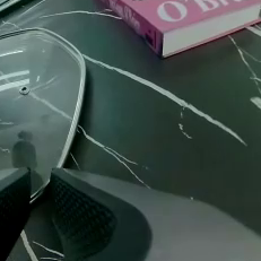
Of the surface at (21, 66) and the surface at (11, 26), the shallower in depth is the surface at (21, 66).
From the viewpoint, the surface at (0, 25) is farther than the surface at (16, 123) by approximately 11 cm.
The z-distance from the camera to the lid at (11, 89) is 15 cm.
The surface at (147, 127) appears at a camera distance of 14 cm.
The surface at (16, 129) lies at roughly 13 cm from the camera.
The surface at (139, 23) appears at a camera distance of 17 cm.
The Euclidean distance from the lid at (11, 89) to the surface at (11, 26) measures 20 cm.
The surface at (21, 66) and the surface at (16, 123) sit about 9 cm from each other.
